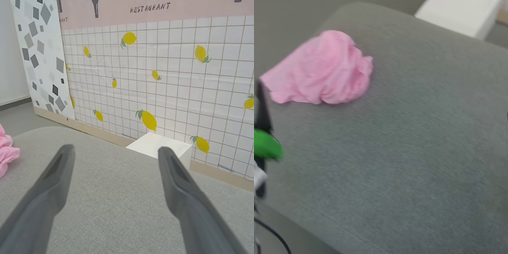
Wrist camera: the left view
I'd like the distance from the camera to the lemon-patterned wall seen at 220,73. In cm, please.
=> 72.7
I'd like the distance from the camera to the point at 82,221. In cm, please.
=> 27.4
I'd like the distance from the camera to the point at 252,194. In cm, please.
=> 33.4
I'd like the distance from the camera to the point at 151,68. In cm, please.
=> 87.4
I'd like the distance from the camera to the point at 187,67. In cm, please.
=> 78.5
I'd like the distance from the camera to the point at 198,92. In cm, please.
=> 79.2
